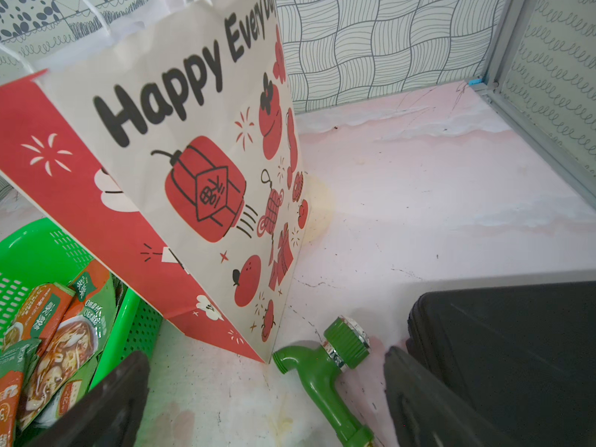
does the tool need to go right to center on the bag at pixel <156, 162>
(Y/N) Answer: N.
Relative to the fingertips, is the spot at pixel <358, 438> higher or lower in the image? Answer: Lower.
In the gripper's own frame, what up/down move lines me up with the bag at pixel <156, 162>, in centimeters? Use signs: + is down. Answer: -6
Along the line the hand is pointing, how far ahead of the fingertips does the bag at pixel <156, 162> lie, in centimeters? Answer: 5
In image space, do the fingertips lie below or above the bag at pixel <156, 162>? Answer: Below.
